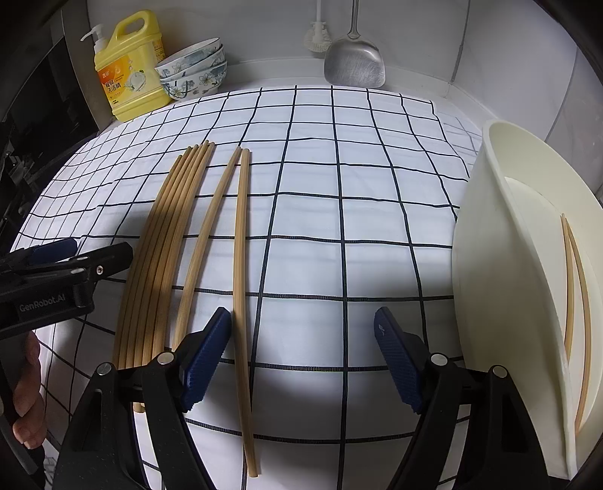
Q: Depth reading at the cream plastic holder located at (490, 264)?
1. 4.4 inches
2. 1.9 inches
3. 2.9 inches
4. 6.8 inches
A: 3. 2.9 inches
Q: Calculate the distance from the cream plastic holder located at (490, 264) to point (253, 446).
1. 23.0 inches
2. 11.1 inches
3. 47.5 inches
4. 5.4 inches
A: 4. 5.4 inches
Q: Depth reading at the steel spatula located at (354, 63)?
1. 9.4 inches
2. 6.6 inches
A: 1. 9.4 inches
